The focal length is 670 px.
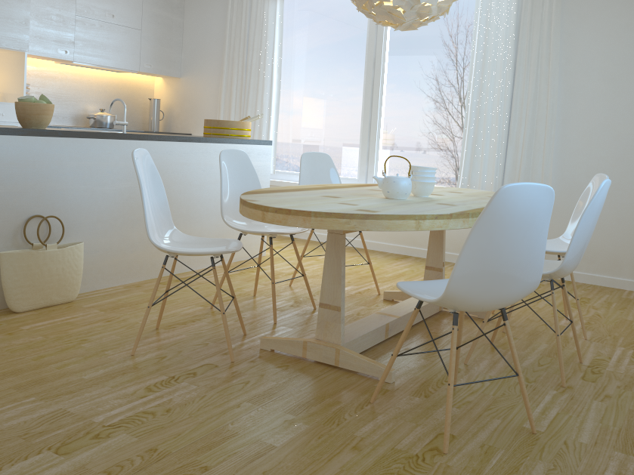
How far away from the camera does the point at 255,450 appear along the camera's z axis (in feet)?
7.19

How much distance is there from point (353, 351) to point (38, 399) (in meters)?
1.26

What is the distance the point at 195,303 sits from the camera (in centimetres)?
392

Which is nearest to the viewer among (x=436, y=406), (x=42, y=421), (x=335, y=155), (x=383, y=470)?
(x=383, y=470)

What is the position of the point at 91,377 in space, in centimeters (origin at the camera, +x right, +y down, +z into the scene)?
(-89, 55, 271)

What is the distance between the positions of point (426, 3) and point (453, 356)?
1793 millimetres

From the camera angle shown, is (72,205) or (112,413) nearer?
(112,413)

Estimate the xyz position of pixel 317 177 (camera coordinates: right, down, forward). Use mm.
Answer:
(5, -414, 4559)

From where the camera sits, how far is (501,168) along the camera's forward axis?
5355mm

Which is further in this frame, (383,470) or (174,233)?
(174,233)

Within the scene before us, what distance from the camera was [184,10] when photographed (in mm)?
7094

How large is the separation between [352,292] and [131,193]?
5.10 ft

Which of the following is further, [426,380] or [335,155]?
[335,155]

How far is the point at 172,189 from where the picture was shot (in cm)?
451

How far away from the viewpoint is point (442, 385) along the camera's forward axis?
2.86 metres

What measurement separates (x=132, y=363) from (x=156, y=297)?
1.12 m

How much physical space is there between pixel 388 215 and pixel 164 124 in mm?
5344

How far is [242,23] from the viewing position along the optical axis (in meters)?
6.61

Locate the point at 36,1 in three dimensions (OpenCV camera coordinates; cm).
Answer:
(-240, -202, 561)

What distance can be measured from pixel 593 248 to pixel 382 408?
326 cm

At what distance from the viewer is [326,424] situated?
95.2 inches

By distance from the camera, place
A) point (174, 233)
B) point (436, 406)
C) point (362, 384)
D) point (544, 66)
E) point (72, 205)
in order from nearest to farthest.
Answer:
point (436, 406) → point (362, 384) → point (174, 233) → point (72, 205) → point (544, 66)

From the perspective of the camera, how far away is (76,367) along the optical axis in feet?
9.22
